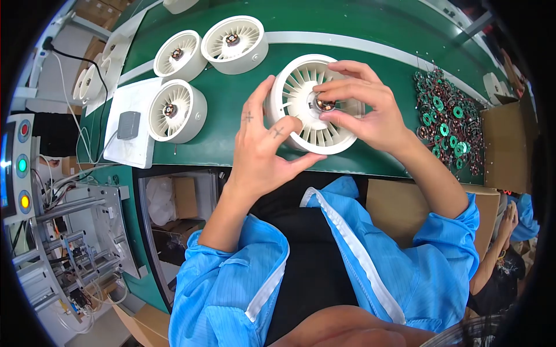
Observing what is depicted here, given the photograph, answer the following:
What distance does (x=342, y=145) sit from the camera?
9.27 inches

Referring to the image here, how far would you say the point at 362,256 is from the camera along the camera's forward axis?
0.193 m

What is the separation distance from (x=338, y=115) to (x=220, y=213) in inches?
9.24

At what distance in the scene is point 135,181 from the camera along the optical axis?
41.9cm

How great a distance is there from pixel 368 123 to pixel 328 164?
15.3 centimetres

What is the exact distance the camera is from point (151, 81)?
35.0 centimetres

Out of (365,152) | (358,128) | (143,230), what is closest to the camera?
(358,128)

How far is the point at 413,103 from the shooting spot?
299 millimetres

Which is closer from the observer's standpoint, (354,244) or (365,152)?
(354,244)

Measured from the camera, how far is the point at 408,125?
31.6cm

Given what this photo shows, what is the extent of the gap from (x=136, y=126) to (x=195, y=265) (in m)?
0.395

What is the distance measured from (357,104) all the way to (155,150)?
1.530 feet

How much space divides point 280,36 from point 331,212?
0.394 meters

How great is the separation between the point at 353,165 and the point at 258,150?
229 mm

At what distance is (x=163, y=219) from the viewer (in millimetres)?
814

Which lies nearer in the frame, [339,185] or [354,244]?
[354,244]

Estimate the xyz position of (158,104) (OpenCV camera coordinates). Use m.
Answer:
(-0.284, -0.185, 0.340)

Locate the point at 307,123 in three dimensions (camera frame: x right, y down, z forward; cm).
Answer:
(4.7, -8.0, 24.3)

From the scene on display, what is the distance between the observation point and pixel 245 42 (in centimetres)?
29.7

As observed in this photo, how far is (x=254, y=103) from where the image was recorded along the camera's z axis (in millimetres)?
201

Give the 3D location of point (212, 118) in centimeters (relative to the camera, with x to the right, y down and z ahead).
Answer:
(-13.8, -13.7, 36.1)

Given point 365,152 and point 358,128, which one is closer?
point 358,128

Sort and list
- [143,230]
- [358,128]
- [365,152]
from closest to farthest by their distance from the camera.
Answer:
[358,128], [365,152], [143,230]
